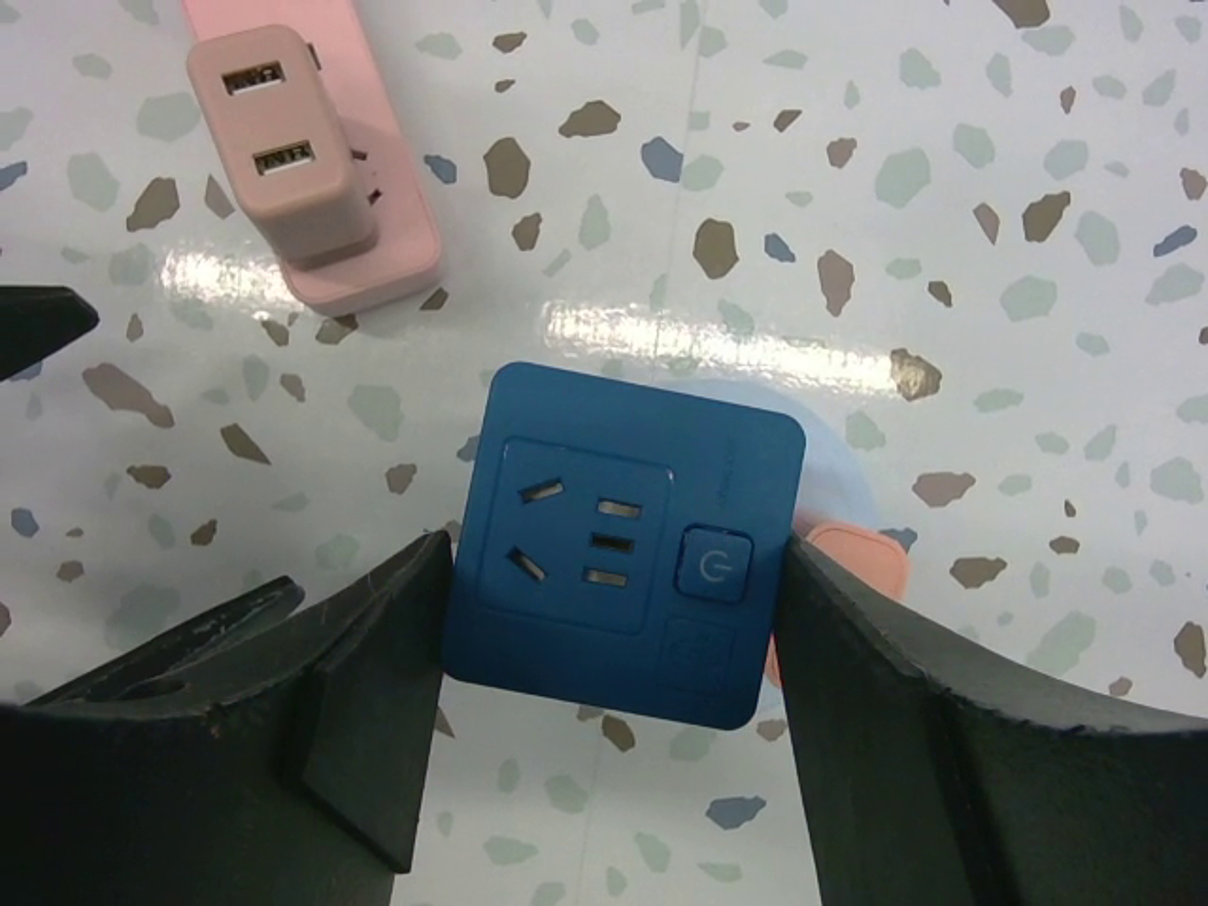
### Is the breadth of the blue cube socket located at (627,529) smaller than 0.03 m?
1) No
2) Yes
1) No

